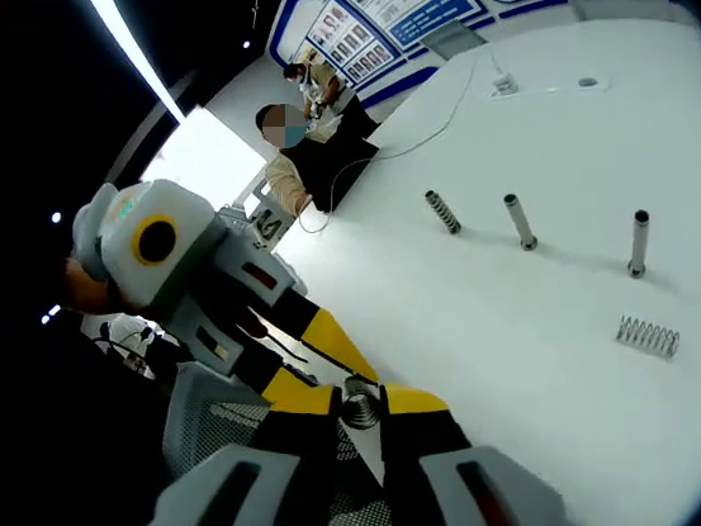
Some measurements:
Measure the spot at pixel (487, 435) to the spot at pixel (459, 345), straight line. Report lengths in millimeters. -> 81 mm
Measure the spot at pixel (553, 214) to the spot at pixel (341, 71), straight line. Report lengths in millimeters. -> 3905 mm
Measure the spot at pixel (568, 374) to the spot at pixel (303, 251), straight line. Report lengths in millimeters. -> 539 mm
